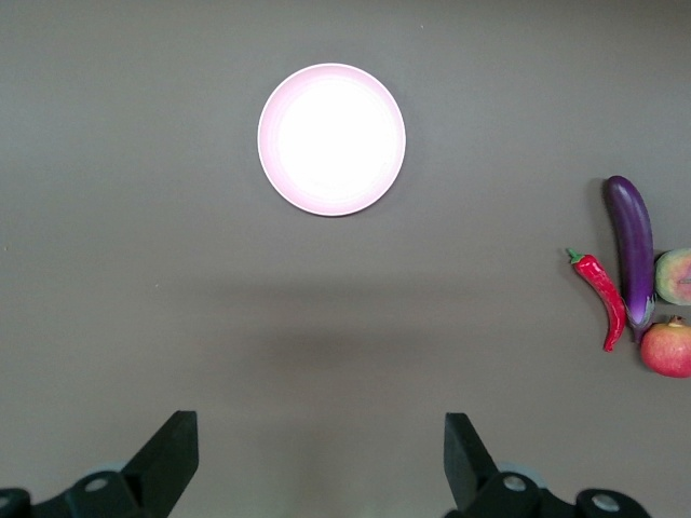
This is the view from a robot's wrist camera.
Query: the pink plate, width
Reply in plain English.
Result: Maybe 19.7 centimeters.
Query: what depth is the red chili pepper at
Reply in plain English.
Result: The red chili pepper sits about 58.9 centimeters away.
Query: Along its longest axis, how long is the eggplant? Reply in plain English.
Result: Best guess, 22.4 centimeters.
